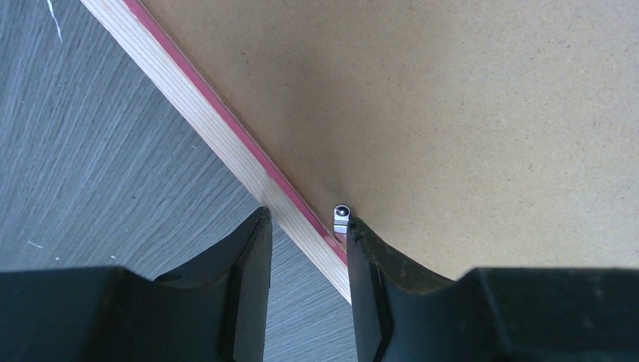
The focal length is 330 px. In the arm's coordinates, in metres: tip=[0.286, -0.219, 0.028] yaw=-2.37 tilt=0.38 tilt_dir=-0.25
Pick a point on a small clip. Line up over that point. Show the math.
Small clip: pixel (341, 215)
Going straight down, the gripper lands at: (312, 221)
Gap right in the image ≈ 0.012 m
Gap up in the image ≈ 0.002 m
Image right, in the arm's axes = (cos(yaw), sin(yaw)) = (cos(-2.37), sin(-2.37)) = (-0.717, -0.697)
Image up, in the arm's axes = (-sin(yaw), cos(yaw)) = (0.697, -0.717)
Move = gap right × image right + gap up × image up = 0.012 × (-0.717, -0.697) + 0.002 × (0.697, -0.717) = (-0.007, -0.010) m
Goal = tip + move = (0.286, -0.219) + (-0.007, -0.010) = (0.279, -0.229) m
Distance to move = √((-0.007)² + (-0.010)²) = 0.012 m
Lined up before moving (within 0.02 m)? 0.012 < 0.02, so yes
